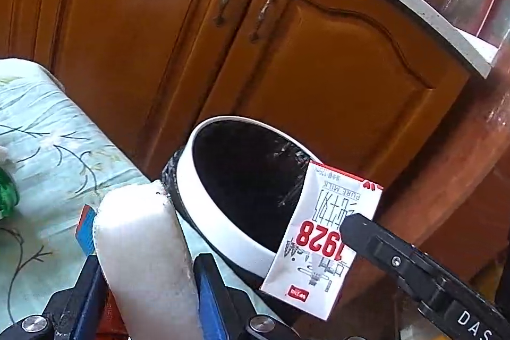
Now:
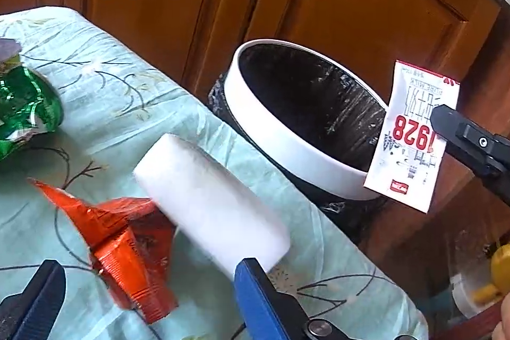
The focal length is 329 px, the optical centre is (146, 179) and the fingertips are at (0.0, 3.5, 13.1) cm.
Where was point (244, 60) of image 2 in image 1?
[199, 141]
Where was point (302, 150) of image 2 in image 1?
[241, 243]
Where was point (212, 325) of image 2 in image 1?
out of view
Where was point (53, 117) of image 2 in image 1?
[9, 204]
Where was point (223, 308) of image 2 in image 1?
out of view
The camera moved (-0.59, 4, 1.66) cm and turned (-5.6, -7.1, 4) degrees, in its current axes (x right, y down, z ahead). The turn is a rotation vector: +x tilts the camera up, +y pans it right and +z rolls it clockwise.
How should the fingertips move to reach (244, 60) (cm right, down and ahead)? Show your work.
In image 1: (199, 141)
Lens distortion: too large to triangulate
Estimated depth ≈ 29.7 cm
Right of the camera ≈ 9.5 cm
Down from the camera ≈ -11.7 cm
From the fingertips = (right, down, depth) − fingertips = (9.5, -11.7, 29.7) − (0.0, 3.5, 13.1) = (9.5, -15.2, 16.6) cm
Would closing now pinch that exact spot? no
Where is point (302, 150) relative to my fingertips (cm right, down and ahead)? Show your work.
In image 1: (241, 243)
Lens distortion: too large to triangulate
Estimated depth ≈ 21.4 cm
Right of the camera ≈ 11.0 cm
Down from the camera ≈ -2.1 cm
From the fingertips = (right, down, depth) − fingertips = (11.0, -2.1, 21.4) − (0.0, 3.5, 13.1) = (11.0, -5.6, 8.3) cm
Would closing now pinch that exact spot? no
